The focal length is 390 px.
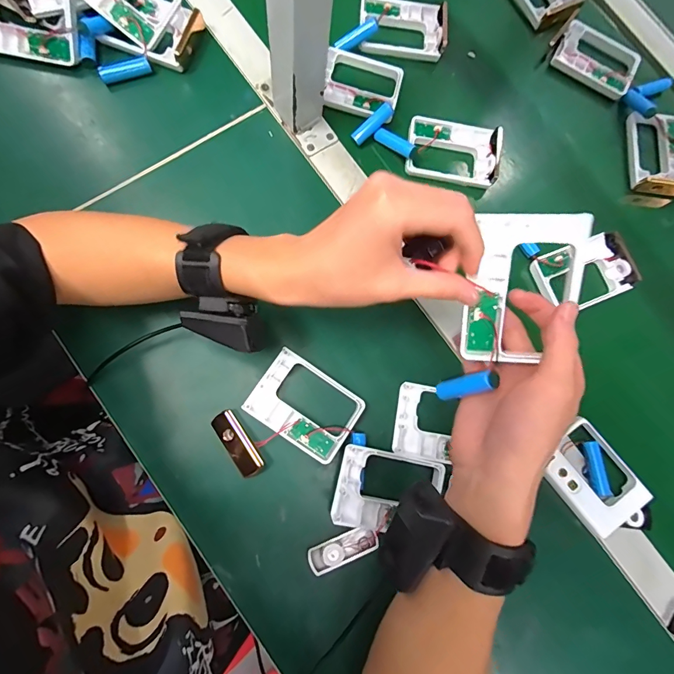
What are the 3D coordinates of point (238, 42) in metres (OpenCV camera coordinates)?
(-0.116, -0.346, 0.464)

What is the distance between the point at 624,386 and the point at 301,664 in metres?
0.734

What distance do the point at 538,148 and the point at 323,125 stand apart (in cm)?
28.3

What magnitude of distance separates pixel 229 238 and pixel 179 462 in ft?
0.686

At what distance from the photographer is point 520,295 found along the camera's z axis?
0.259 meters

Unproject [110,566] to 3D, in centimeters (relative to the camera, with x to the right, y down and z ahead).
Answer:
(-17.5, 17.7, 30.4)

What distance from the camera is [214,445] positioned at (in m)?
0.363

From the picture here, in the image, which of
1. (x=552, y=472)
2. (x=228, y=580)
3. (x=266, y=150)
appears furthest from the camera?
(x=266, y=150)

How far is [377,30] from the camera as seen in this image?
17.51 inches

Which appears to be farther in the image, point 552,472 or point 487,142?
point 487,142

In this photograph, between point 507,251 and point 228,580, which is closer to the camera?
point 507,251

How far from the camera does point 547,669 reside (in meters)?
0.356

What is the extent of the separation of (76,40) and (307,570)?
0.552 metres

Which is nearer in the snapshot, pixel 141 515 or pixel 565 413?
pixel 565 413

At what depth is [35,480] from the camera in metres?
0.279

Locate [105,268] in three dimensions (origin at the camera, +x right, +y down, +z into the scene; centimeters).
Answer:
(-17.2, -5.1, 29.3)

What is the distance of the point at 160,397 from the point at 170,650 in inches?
7.55

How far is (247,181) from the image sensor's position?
438 mm

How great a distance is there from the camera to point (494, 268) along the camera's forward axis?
0.826ft

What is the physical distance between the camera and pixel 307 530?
352 mm

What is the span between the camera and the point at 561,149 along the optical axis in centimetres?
49.7

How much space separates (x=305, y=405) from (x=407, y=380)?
101mm

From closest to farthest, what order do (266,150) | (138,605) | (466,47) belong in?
(138,605) → (266,150) → (466,47)
